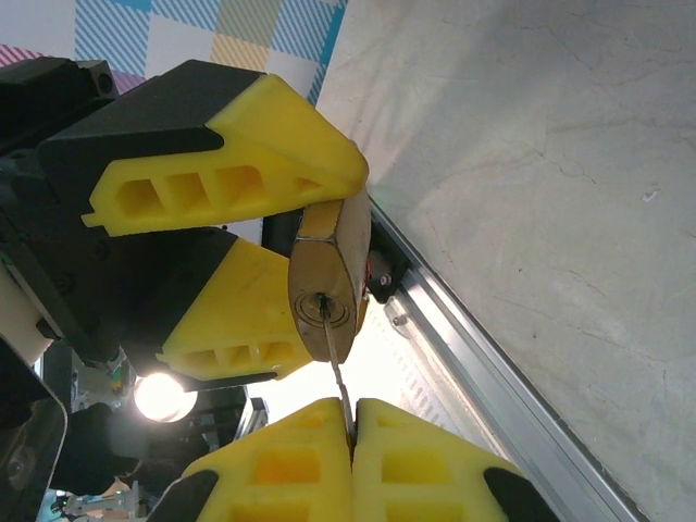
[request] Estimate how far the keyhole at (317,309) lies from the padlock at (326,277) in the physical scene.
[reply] About 1.2 centimeters.
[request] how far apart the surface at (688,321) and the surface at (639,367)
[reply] Best guess: 4.2 centimeters.
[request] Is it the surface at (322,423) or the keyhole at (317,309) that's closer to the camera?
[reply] It's the surface at (322,423).
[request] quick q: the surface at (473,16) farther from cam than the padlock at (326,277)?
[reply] yes
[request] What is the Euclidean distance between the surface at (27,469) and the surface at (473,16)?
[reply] It's about 46.5 centimeters.
